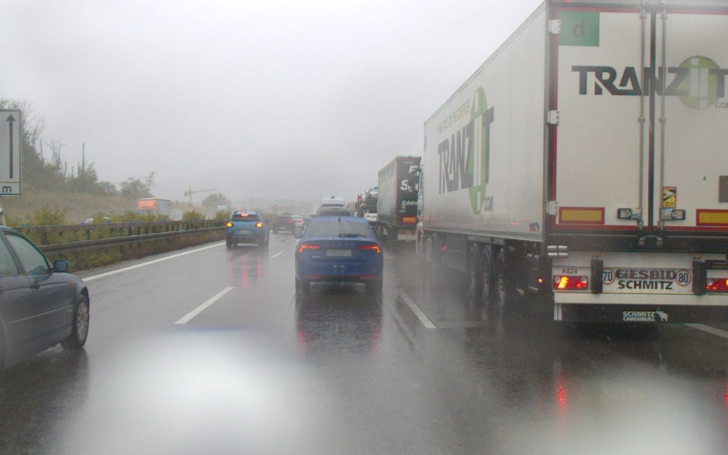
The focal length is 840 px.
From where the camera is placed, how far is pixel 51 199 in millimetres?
20647

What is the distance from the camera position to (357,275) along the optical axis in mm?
15766

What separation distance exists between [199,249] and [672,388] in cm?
2971

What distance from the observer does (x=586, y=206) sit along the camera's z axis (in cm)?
1004

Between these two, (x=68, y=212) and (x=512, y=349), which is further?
(x=68, y=212)

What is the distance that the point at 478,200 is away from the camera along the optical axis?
1022cm

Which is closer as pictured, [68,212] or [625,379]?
[625,379]

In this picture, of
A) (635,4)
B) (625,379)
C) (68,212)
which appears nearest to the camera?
(625,379)

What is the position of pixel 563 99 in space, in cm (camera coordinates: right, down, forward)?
(240, -146, 1007)

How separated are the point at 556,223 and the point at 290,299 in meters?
6.73

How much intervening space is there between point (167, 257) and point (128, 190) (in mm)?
8298

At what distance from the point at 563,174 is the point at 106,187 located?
553 inches

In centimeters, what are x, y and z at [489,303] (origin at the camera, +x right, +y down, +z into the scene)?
(152, 88, 1022)

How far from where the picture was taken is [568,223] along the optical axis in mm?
10050

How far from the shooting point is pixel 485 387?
1002cm

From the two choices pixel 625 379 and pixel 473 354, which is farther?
pixel 473 354

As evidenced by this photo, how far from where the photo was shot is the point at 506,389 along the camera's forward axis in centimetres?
1010

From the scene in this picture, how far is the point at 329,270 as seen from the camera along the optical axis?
1571 centimetres

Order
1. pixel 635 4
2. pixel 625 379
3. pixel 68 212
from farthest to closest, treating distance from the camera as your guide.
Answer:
pixel 68 212 > pixel 635 4 > pixel 625 379

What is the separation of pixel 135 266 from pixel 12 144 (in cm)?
534

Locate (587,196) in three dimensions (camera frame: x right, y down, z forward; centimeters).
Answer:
(270, -36, 1019)

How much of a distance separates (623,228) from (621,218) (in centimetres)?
12

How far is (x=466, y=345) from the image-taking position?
10085mm
